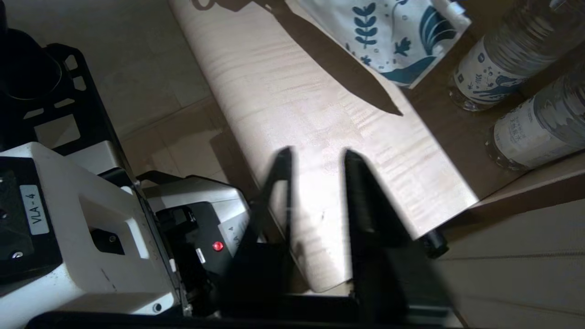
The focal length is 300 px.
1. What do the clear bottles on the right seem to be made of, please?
Clear plastic
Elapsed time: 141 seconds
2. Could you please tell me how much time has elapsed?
141 seconds
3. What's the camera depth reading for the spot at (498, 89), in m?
0.32
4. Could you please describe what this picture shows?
A robot gripper's dark, blurry fingers are held over a pale wood-grain surface, with a white and blue patterned packet and two clear bottles near the top right and white and black robotic equipment on the left.
